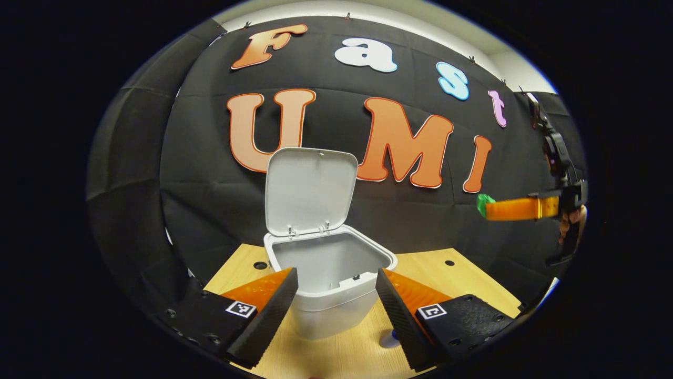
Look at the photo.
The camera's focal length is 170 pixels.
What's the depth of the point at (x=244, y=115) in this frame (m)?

0.466

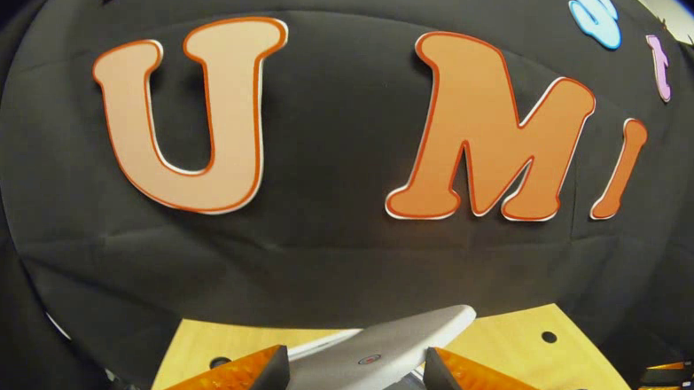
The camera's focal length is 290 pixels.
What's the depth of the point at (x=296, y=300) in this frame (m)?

0.554

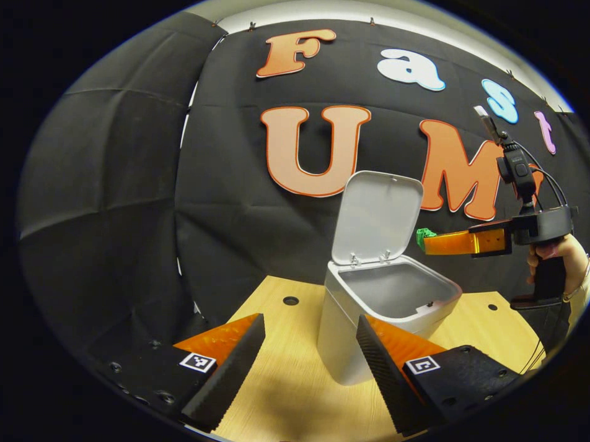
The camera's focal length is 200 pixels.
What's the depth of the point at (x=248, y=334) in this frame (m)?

0.108

